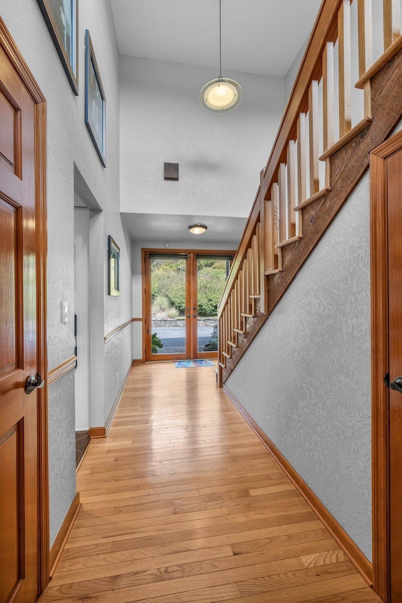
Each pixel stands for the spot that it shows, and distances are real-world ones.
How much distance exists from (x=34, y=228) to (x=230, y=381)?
2725 millimetres

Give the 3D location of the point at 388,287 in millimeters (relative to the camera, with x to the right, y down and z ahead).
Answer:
(706, -53, 1031)

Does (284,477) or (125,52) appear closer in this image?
(284,477)

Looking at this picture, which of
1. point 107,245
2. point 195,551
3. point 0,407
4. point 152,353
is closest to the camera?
point 0,407

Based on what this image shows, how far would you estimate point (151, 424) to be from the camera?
8.50 ft

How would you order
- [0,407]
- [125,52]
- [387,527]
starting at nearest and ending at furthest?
[0,407] → [387,527] → [125,52]

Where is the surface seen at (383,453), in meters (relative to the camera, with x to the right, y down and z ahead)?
(0.70, 0.58, 1.05)

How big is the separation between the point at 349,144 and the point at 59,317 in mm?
1591

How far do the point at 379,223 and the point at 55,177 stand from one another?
1.45m

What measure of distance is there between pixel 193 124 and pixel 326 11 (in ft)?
8.55

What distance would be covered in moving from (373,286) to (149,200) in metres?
3.04

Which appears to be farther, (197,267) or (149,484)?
(197,267)

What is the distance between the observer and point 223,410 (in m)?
2.90

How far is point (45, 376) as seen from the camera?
3.82 feet

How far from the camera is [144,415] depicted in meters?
2.79

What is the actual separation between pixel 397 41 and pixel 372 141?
0.29 m

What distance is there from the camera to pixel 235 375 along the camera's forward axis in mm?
3111

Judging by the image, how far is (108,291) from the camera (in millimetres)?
2672

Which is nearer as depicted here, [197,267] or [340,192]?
[340,192]

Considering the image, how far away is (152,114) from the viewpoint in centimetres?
355

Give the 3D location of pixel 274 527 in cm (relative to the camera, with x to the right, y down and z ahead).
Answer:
(37, 116, 140)

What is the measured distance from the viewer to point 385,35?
1.03 meters

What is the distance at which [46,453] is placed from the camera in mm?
1154
